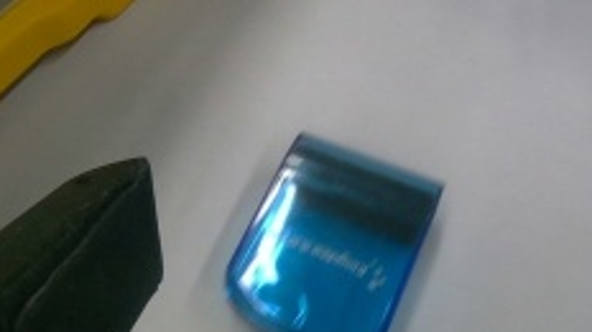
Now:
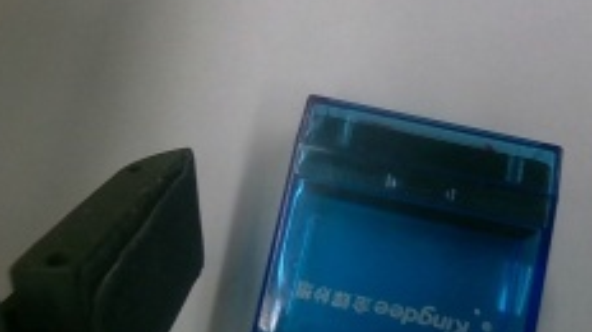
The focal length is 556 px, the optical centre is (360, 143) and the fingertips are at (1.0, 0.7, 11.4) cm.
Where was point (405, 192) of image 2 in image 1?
[345, 193]
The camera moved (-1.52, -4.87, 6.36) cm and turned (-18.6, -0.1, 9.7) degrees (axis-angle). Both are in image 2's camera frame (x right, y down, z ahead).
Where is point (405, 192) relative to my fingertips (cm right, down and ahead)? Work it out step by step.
Match in image 1: (345, 193)
Lens distortion: small
Corrected for the turn = (345, 193) rotated by (18.6, 0.1, -9.7) degrees = (339, 13)
Disparity in y = 13 − 192 = -179 px
Pixels from centre = 13 − 143 = -130 px
Depth = (focal length × move down − pixels from centre × move ahead) ÷ disparity = (556 × (-4.87) − (-130) × 6.36) ÷ (-179) = (-2707.72 − (-826.8)) ÷ (-179) = -1880.92 ÷ (-179) = 10.5 cm
Right of the camera = (x − centre x) × depth ÷ focal length = (405 − 360) × 10.5 ÷ 556 = 0.8 cm
Down from the camera = (y − centre y) × depth ÷ focal length = (192 − 143) × 10.5 ÷ 556 = 0.9 cm
Offset = (right, down, depth) − fingertips = (0.8, 0.9, 10.5) − (1.0, 0.7, 11.4) = (-0.2, 0.2, -0.9) cm
If I closed now, would that point be between the fingertips? yes
